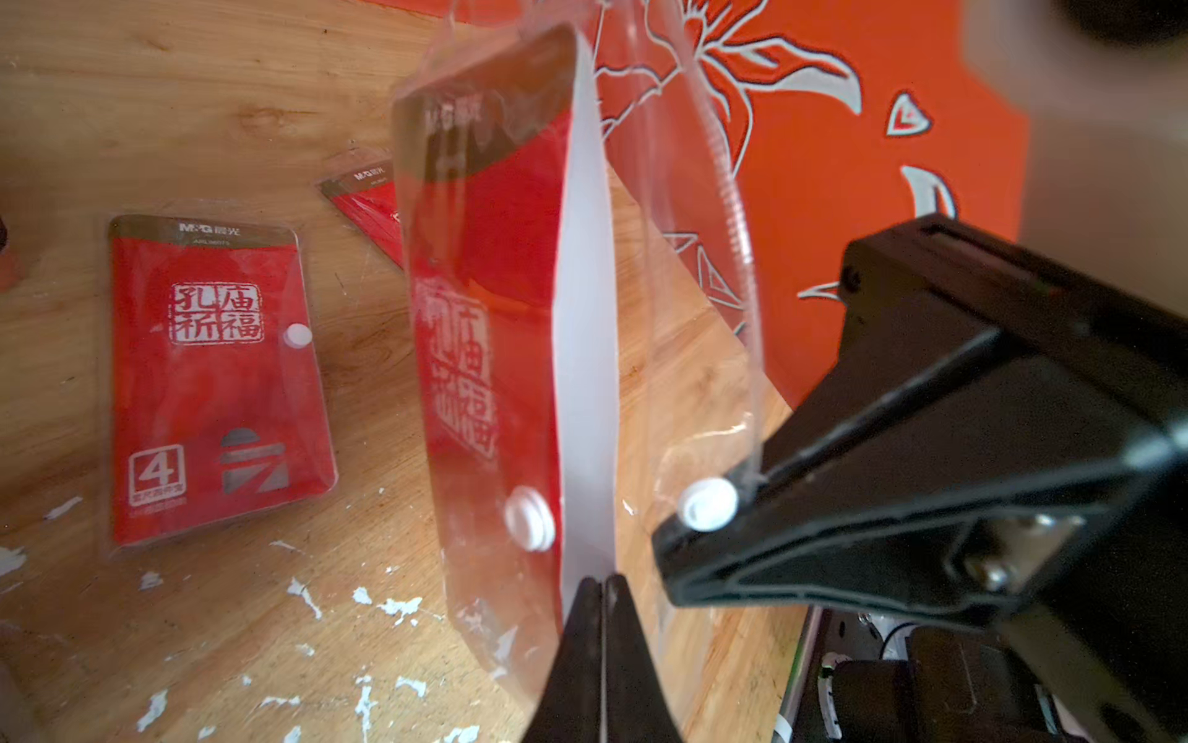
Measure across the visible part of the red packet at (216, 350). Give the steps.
True size ≈ 16.0 cm
Opposite edges: (210, 220), (224, 518)
Apparent size = √((224 − 210)² + (518 − 220)²) = 298 px
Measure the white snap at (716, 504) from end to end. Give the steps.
True size ≈ 1.2 cm
Opposite edges: (677, 504), (738, 504)
Apparent size = 738 − 677 = 61 px
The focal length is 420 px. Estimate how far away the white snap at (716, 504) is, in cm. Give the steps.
Depth = focal length × true size / apparent size = 420 × 1.2 / 61 = 8.3 cm
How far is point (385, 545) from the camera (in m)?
0.223
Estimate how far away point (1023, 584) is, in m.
0.086
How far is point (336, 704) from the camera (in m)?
0.186
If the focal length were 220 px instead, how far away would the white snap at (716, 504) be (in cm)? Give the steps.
Depth = focal length × true size / apparent size = 220 × 1.2 / 61 = 4.3 cm
